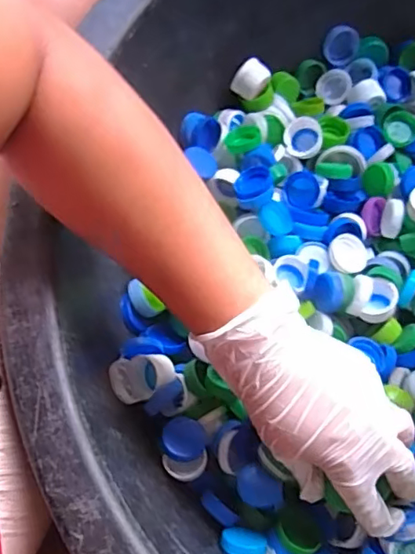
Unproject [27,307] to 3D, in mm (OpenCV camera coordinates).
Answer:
(-105, 18, 321)

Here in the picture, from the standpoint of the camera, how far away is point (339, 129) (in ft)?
1.64

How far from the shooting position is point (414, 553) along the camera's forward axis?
344mm

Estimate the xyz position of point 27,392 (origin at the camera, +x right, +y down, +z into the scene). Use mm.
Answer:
(-101, 65, 305)

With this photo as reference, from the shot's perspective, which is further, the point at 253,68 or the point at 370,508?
the point at 253,68

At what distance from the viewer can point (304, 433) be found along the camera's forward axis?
0.31 m

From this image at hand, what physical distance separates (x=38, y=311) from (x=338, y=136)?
12.29 inches

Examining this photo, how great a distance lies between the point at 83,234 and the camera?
301 mm

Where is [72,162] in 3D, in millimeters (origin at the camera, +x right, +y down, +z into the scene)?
(-64, -54, 266)

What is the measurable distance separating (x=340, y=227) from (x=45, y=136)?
0.26 metres

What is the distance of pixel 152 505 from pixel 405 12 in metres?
0.48

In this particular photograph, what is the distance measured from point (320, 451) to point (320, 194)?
23.8 centimetres

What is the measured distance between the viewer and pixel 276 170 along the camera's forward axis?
0.46 metres

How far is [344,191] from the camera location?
18.89 inches

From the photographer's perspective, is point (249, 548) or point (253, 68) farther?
point (253, 68)

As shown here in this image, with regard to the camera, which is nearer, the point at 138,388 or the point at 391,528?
the point at 391,528

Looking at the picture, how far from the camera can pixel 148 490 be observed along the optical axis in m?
0.33

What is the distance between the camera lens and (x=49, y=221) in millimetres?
339

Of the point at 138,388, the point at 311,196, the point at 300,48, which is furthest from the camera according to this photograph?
the point at 300,48

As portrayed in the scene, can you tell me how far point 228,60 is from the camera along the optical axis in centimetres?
48.7

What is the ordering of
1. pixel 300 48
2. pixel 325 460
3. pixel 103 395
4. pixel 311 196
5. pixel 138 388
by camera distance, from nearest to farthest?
pixel 325 460 → pixel 103 395 → pixel 138 388 → pixel 311 196 → pixel 300 48

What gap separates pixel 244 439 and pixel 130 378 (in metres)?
0.09

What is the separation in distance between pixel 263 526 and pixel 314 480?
6.0 cm
